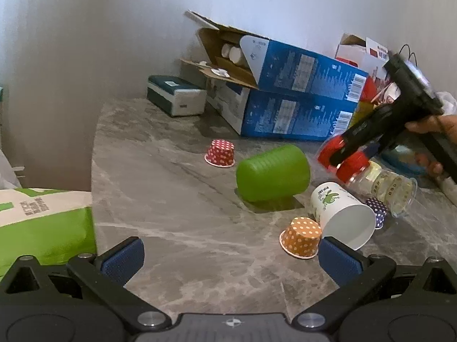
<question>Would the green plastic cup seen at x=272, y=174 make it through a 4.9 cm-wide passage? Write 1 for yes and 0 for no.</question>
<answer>0</answer>
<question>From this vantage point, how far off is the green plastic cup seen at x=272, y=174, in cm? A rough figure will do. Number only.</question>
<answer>33</answer>
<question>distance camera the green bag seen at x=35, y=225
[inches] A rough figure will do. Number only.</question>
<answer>12</answer>
